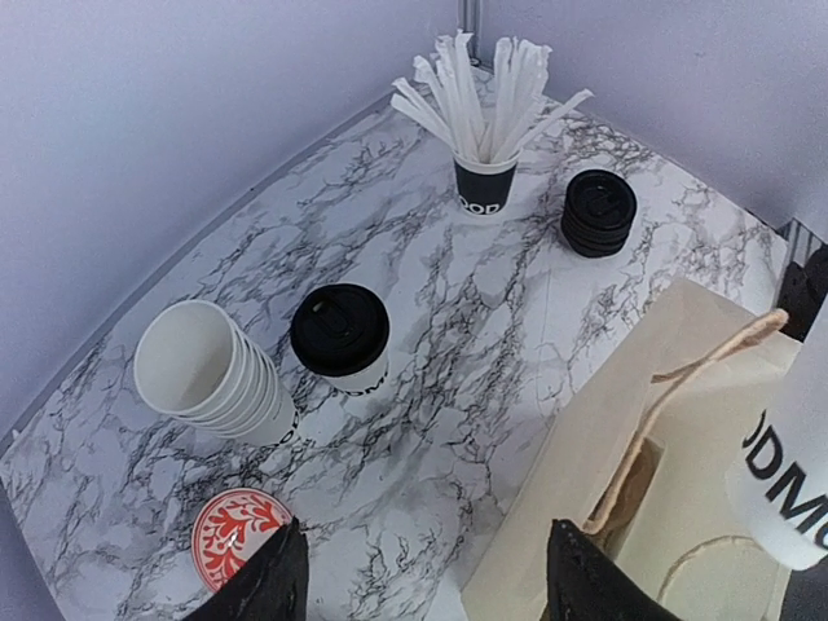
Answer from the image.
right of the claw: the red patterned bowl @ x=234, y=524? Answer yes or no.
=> no
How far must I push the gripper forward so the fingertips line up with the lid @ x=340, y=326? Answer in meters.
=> 0.272m
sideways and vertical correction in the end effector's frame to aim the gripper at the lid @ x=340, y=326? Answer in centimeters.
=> 7.1cm to the left, 7.3cm down
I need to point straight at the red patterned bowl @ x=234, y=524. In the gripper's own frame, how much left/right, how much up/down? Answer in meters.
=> 0.190m to the left, 0.259m down
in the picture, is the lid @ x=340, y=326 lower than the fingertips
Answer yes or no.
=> no
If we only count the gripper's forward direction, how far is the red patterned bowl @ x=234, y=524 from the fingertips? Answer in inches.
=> 7.7in
